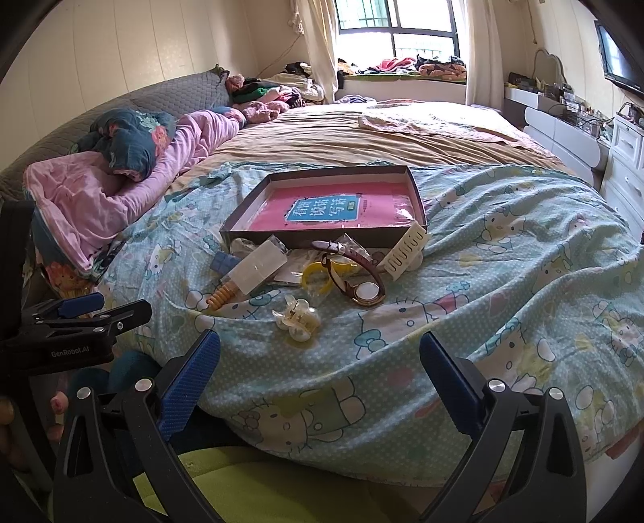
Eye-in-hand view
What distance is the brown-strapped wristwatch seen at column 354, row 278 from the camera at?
11.8 inches
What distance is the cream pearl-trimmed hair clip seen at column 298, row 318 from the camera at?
9.3 inches
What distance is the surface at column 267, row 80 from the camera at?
78.8 inches
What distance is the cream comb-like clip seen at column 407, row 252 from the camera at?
10.7 inches
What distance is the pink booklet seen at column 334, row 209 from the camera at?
16.4 inches
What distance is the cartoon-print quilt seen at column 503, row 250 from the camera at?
11.0 inches
